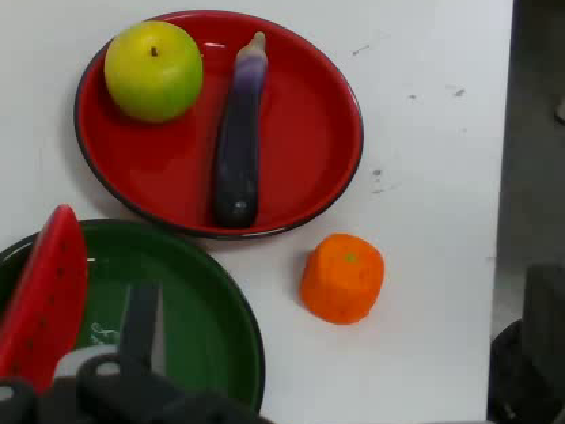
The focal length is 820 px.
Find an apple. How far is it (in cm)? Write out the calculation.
Location: (154, 65)
Opposite edges: (110, 94), (199, 49)
Apparent size = sqrt((199 - 110)**2 + (94 - 49)**2) = 100 px
Physical size ~ 8.3 cm
Distance from the camera = focal length * physical size / apparent size = 820 * 8.3 / 100 = 68.1 cm
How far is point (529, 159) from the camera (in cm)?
147.8
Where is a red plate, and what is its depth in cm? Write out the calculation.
Location: (156, 167)
Opposite edges: (75, 124), (361, 124)
Apparent size = 361 - 75 = 286 px
Physical size ~ 24.0 cm
Distance from the camera = focal length * physical size / apparent size = 820 * 24.0 / 286 = 68.8 cm
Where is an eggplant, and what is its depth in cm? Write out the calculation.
Location: (238, 144)
Opposite edges: (218, 128), (258, 130)
Apparent size = sqrt((258 - 218)**2 + (130 - 128)**2) = 40 px
Physical size ~ 3.2 cm
Distance from the camera = focal length * physical size / apparent size = 820 * 3.2 / 40 = 65.6 cm
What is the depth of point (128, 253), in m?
0.61
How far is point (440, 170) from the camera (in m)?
0.72
